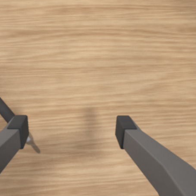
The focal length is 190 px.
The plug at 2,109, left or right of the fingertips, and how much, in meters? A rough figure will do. 0.07 m to the left
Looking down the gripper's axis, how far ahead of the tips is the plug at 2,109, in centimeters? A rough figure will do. Approx. 5 cm
